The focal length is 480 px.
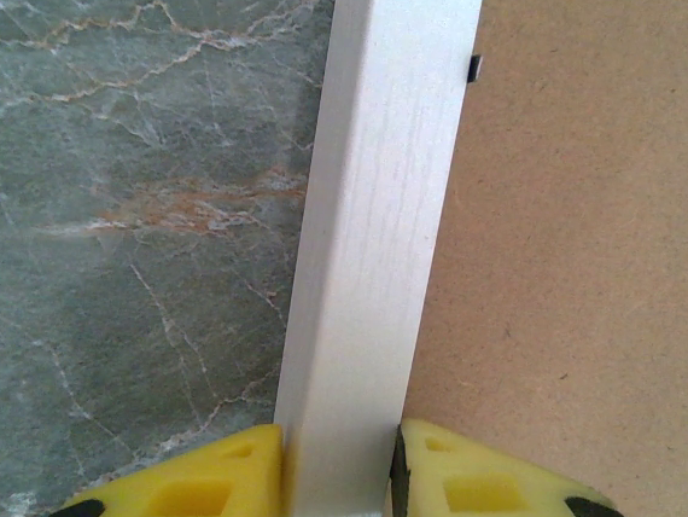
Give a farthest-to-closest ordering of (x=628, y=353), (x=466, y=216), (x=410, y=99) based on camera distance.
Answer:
(x=628, y=353) → (x=466, y=216) → (x=410, y=99)

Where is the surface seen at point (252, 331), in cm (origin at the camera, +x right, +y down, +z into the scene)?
(-1.9, 1.6, 10.1)

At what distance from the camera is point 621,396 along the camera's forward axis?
13.4cm

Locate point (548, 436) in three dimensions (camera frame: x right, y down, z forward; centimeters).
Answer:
(5.6, 4.8, 12.8)

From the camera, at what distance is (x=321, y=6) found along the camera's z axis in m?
0.09

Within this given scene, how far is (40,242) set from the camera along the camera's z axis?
86 mm

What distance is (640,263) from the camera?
127mm

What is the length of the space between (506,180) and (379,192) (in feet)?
0.15

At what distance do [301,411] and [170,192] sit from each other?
48 millimetres

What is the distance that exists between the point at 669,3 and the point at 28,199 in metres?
0.15

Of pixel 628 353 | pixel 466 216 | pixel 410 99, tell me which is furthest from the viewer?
pixel 628 353

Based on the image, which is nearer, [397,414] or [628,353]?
[397,414]

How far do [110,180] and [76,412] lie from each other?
0.05 metres

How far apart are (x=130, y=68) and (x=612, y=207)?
0.11 m

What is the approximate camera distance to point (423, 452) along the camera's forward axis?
0.07m

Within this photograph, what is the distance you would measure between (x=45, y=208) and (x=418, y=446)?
0.256ft

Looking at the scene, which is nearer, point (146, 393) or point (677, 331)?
point (146, 393)

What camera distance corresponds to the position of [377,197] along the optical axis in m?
0.08

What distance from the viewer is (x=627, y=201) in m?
0.12

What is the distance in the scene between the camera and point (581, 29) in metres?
0.11

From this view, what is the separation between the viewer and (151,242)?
0.09 m

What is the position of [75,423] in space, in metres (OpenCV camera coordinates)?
(-0.054, 0.033, 0.094)

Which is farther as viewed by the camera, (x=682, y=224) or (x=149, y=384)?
(x=682, y=224)
